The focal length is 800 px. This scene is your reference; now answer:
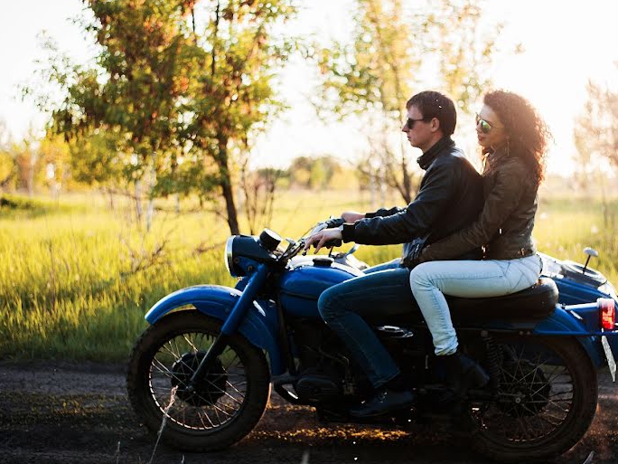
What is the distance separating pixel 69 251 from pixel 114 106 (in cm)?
284

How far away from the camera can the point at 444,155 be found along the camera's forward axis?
14.6 feet

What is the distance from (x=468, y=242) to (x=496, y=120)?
71 centimetres

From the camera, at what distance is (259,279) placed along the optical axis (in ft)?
15.9

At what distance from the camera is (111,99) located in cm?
888

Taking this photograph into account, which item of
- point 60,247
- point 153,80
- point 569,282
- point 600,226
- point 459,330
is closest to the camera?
point 459,330

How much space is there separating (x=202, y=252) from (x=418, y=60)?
12.1 feet

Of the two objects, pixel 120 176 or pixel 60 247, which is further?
pixel 60 247

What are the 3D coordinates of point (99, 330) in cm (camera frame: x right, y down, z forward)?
(-202, 95, 781)

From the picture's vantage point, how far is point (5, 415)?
5552mm

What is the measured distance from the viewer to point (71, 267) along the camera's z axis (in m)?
9.78

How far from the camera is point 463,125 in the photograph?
32.5 ft

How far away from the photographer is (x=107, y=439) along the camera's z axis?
512cm

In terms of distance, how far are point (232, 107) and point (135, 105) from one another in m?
1.04

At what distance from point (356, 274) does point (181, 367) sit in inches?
48.5

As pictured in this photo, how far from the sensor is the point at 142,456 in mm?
4803

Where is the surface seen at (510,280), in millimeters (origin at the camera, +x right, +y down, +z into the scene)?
(1124, 272, 4387)

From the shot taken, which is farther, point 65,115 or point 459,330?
point 65,115

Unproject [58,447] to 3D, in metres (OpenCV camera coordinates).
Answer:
(-1.54, 1.32, 4.96)

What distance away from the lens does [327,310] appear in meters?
4.56

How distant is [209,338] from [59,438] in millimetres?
1133

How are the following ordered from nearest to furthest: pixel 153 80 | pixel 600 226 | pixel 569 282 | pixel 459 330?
pixel 459 330
pixel 569 282
pixel 153 80
pixel 600 226

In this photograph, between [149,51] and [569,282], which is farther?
[149,51]
